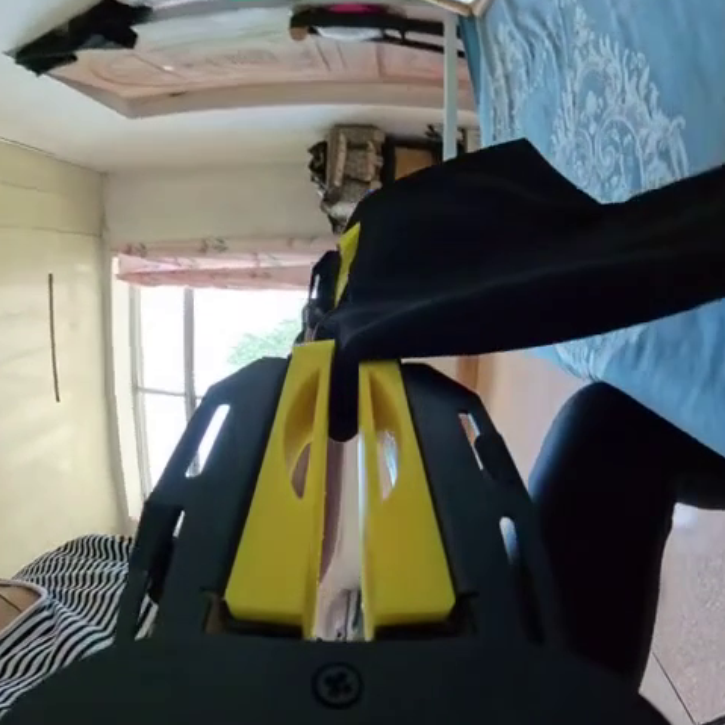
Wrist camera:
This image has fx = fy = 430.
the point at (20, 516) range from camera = 3.13 meters
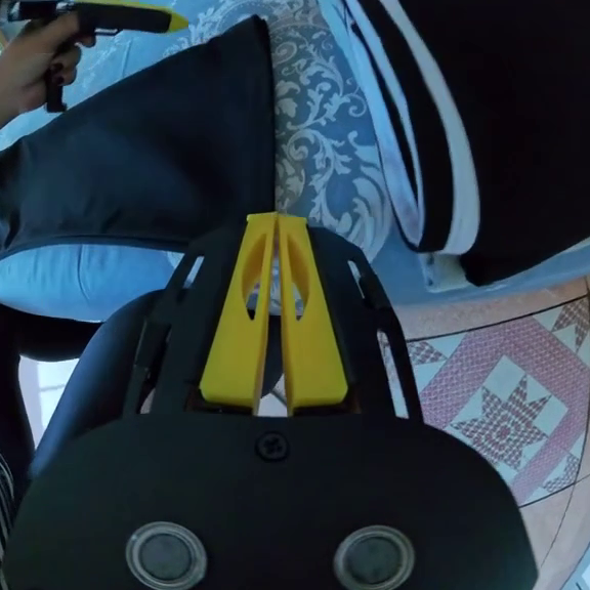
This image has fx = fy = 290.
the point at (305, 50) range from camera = 0.30 meters
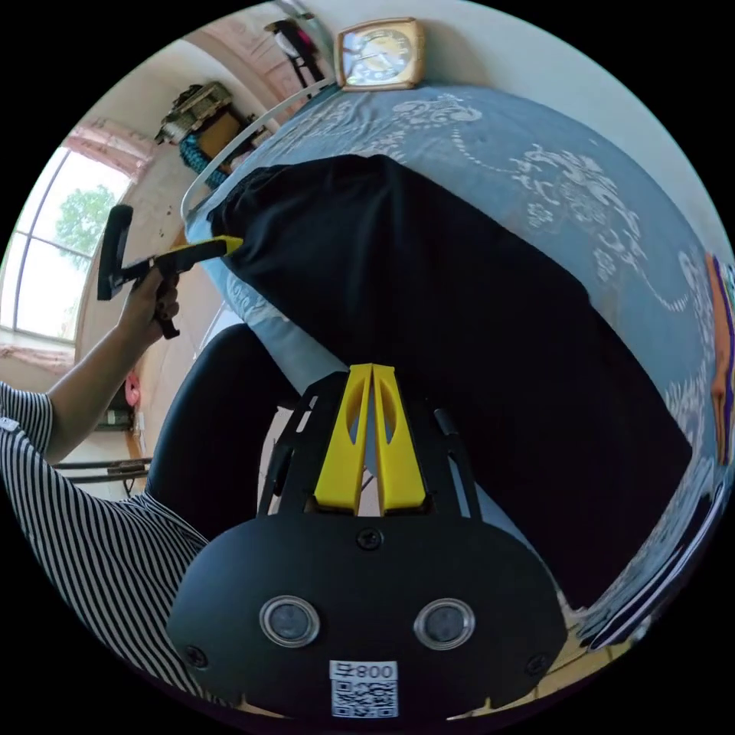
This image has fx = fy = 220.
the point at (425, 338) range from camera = 0.27 meters
